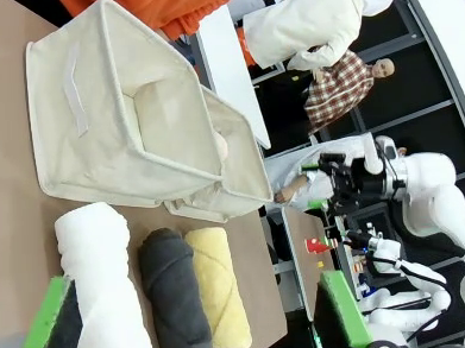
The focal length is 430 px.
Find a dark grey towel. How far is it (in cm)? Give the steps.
Pixel: (170, 283)
Edge pixels: (153, 305), (199, 295)
Apparent size = √((199 - 153)² + (305 - 295)²) = 47 px
Real size ≈ 6.8 cm
Depth = focal length × real size / apparent size = 430 × 6.8 / 47 = 62.2 cm
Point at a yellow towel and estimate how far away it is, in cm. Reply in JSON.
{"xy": [212, 260], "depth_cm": 73.3}
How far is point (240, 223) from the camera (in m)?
1.10
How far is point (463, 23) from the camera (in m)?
3.70
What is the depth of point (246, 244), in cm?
109.1
